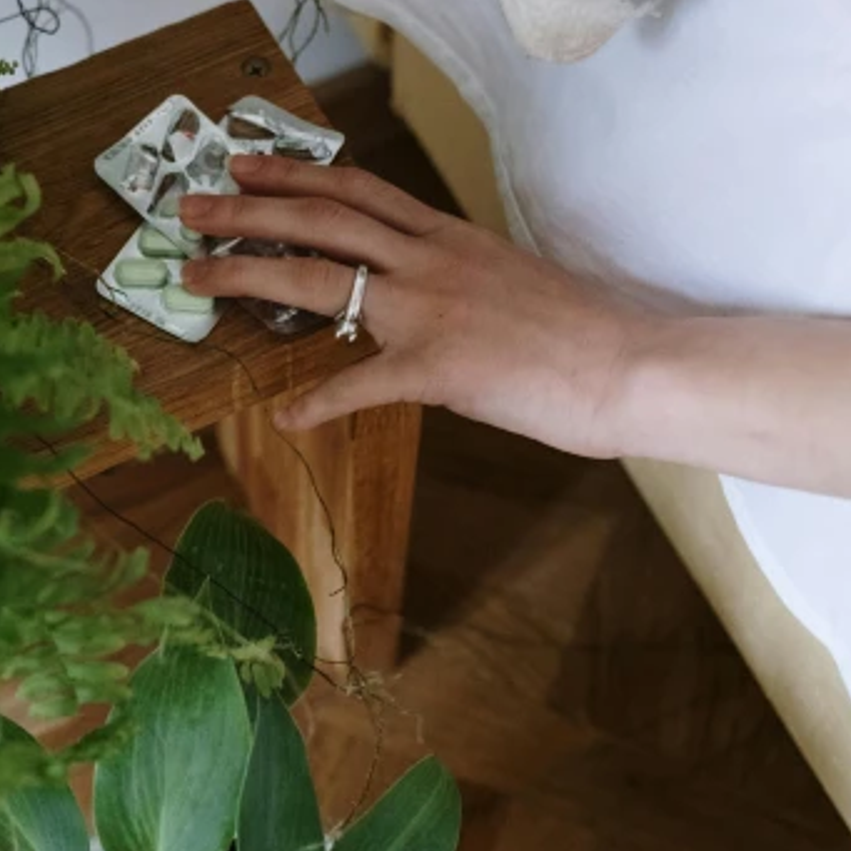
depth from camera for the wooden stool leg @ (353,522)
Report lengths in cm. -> 101.2
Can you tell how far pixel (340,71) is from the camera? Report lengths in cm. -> 139.7
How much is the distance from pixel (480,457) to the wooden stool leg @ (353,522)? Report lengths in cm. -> 31.2
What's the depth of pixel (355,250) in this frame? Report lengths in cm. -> 83.6
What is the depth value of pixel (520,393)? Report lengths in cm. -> 83.5
